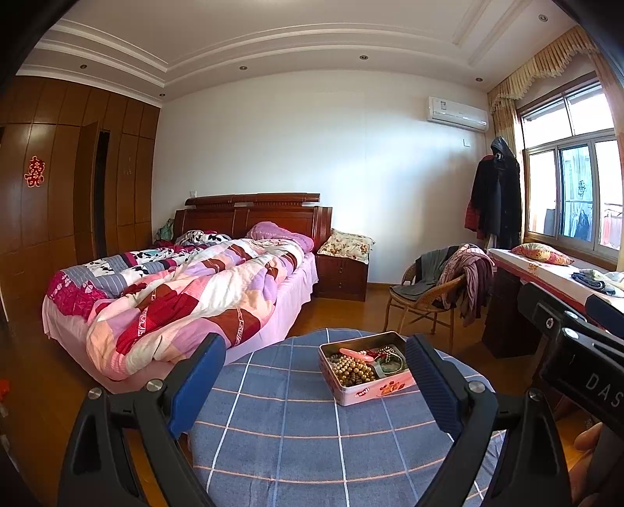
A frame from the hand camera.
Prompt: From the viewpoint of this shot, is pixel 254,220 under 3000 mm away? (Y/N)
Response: Y

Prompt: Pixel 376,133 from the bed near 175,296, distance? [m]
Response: I get 2.521 m.

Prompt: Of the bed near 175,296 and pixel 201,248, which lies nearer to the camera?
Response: the bed near 175,296

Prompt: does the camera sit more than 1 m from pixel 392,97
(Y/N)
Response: Y

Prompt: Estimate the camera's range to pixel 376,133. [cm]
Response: Estimated at 232.5 cm.

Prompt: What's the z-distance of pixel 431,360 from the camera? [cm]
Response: Somewhere near 9.0 cm.

